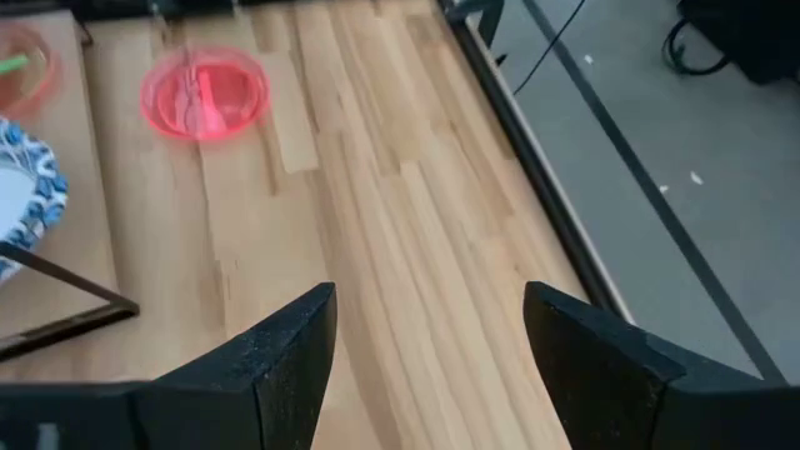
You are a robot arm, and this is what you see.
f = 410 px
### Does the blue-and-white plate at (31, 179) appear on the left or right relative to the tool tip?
Left.

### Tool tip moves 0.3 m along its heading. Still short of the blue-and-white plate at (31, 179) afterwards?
No.

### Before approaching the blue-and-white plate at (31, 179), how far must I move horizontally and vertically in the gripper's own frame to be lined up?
Left: 0.330 m, down: 0.028 m.

